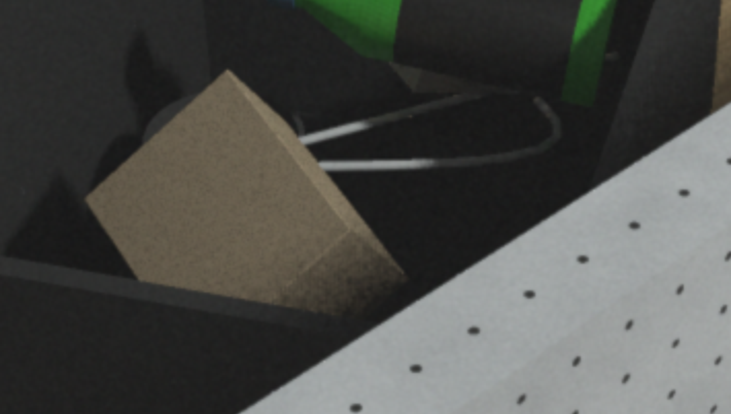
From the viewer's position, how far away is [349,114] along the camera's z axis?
1.20 m

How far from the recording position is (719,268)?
0.32 metres

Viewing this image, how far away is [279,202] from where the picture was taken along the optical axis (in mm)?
875

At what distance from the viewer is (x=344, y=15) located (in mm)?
976

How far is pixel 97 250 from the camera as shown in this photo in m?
1.09

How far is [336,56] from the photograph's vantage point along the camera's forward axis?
1.18m
